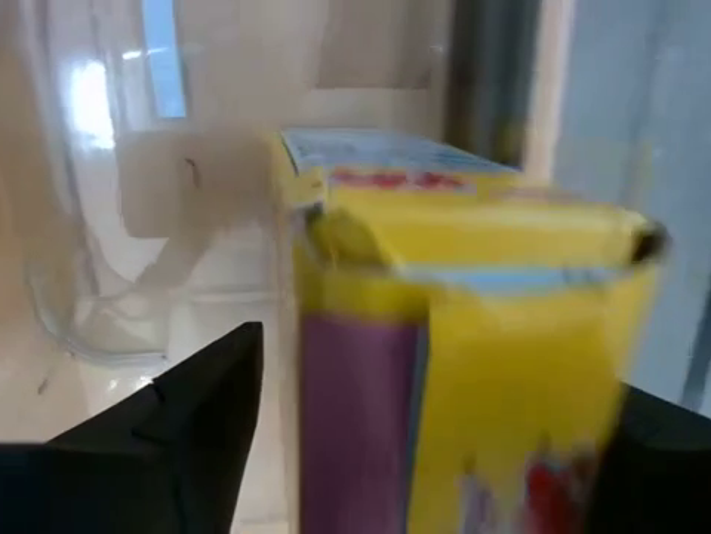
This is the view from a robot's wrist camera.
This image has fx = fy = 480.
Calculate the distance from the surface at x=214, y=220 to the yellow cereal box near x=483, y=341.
roughly 13.6 centimeters
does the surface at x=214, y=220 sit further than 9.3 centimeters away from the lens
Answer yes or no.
yes
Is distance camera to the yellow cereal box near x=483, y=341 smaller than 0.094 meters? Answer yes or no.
yes
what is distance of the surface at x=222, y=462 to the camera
roughly 7.7 centimeters
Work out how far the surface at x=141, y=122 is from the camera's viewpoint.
roughly 15.2 centimeters
